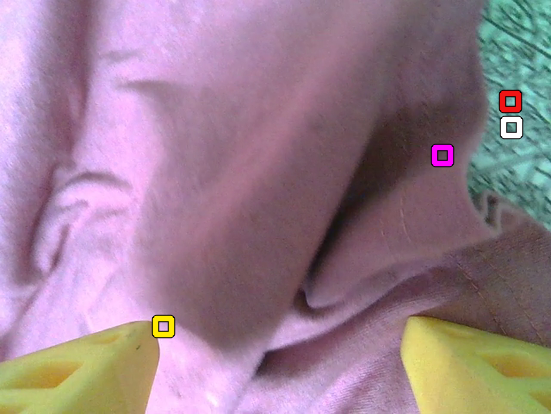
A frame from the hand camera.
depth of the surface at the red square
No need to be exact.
8 cm
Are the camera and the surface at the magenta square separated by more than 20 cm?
no
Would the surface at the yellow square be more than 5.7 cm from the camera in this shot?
yes
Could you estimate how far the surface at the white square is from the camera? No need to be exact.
8 cm
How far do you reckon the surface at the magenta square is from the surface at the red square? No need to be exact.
2 cm
